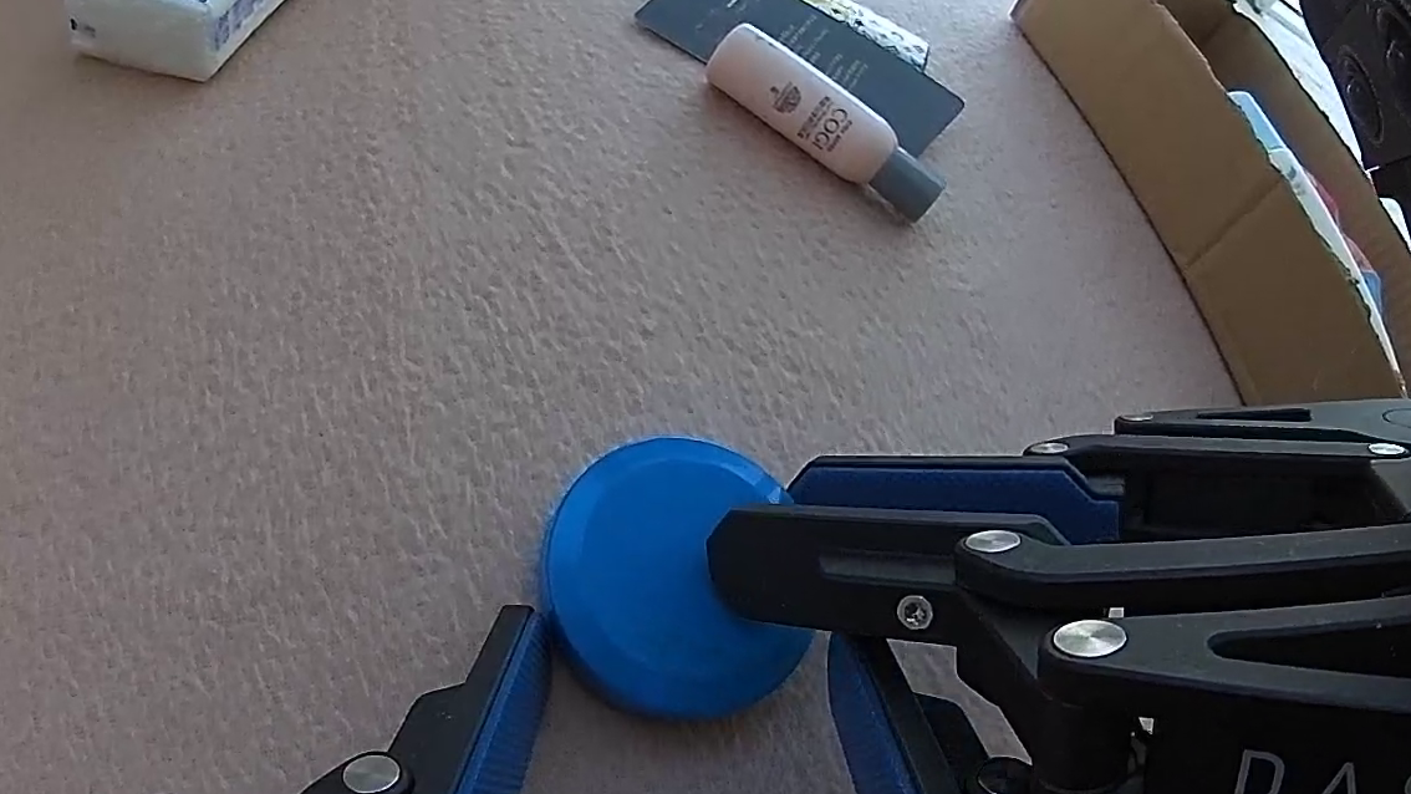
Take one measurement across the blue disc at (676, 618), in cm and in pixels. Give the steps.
Actual span ~ 4.6 cm
Endpoints: (645, 441), (695, 718)
Span in the image = sqrt((695 - 645)**2 + (718 - 441)**2) = 281 px
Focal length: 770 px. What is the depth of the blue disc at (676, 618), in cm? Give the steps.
Depth = focal length * actual span / span in the image = 770 * 4.6 / 281 = 12.6 cm
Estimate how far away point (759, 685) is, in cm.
11.8
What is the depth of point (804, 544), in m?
0.10
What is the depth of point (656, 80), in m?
0.20
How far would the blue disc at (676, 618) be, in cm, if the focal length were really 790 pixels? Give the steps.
Depth = focal length * actual span / span in the image = 790 * 4.6 / 281 = 12.9 cm
